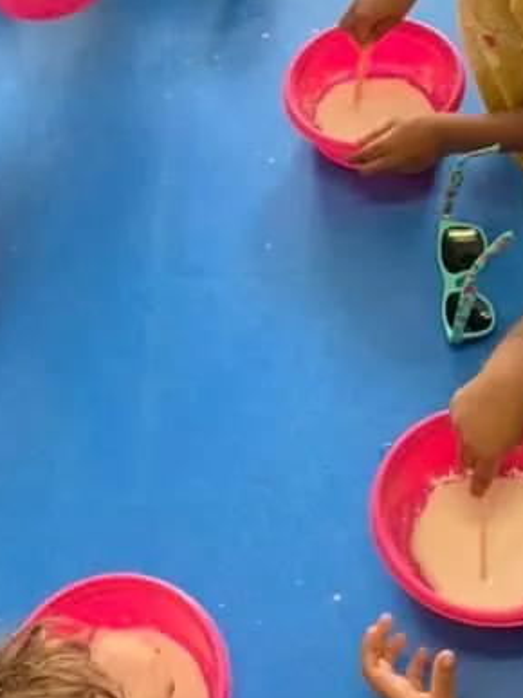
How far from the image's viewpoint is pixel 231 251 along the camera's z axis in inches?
49.4

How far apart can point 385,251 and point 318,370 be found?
0.13 metres

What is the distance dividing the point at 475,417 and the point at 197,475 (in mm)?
221

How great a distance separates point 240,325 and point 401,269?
0.14 m

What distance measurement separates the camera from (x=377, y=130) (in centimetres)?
128

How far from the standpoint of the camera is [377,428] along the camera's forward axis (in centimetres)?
113

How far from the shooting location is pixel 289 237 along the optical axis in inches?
49.4

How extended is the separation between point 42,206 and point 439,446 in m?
0.45

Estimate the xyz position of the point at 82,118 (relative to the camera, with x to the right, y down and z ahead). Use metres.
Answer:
(-0.18, -0.23, 1.39)

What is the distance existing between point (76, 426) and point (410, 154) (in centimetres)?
36

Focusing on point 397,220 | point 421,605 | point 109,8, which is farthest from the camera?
point 109,8

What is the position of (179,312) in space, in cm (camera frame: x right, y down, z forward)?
(-7, -3, 123)

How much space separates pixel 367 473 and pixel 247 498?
0.09 m

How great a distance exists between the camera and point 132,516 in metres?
1.12

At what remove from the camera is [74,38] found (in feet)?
4.80

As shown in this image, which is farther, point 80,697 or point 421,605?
point 421,605

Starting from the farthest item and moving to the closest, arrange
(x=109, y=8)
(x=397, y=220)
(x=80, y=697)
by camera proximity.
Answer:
(x=109, y=8) → (x=397, y=220) → (x=80, y=697)

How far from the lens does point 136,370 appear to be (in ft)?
3.93

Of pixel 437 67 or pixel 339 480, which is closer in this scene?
pixel 339 480

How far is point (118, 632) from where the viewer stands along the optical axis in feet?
3.46

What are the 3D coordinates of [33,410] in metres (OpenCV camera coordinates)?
(-0.19, 0.05, 1.19)

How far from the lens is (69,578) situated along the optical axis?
1097mm

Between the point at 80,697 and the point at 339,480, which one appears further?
the point at 339,480
